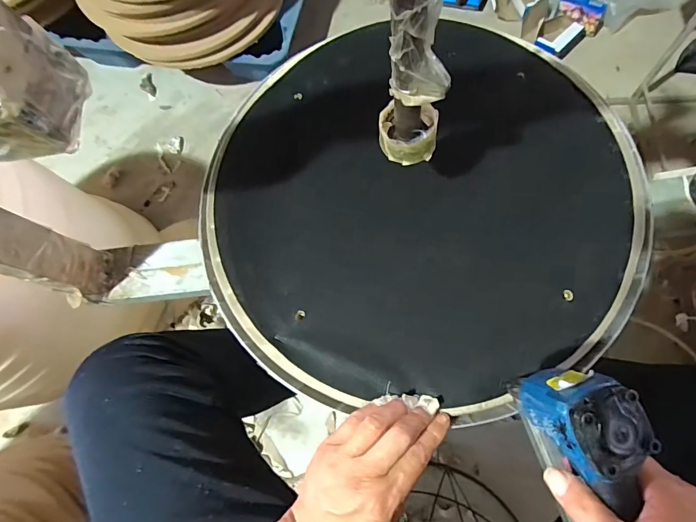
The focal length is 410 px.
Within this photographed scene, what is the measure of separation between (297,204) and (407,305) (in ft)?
0.540

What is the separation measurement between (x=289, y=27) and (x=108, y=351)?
99.6 cm

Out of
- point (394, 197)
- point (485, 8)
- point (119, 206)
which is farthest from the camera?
point (485, 8)

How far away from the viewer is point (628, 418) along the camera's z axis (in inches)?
9.47

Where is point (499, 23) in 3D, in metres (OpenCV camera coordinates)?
(0.456, -0.712, 1.185)

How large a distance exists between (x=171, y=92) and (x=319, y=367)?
1215mm

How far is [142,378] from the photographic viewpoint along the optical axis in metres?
0.446

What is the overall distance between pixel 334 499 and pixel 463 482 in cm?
68.0

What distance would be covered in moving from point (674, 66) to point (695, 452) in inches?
44.15

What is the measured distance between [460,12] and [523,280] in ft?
3.602

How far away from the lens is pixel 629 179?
42.4 centimetres

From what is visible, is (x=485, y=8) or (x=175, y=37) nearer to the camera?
(x=175, y=37)

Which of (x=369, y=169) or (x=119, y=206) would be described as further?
(x=119, y=206)

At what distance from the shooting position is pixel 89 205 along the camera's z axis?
894 mm

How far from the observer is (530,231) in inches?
16.77

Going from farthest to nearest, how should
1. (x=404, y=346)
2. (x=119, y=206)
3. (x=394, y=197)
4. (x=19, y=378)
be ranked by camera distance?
(x=119, y=206), (x=19, y=378), (x=394, y=197), (x=404, y=346)

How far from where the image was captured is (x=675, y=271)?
0.889 m

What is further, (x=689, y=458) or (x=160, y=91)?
(x=160, y=91)

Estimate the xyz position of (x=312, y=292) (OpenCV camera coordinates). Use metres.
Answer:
(-0.035, 0.032, 0.436)

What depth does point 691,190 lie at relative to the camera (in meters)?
0.546

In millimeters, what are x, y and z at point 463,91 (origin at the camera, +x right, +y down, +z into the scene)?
(136, -199, 469)

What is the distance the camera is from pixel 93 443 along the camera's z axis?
42.1 centimetres

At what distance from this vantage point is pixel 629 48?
1.094 metres
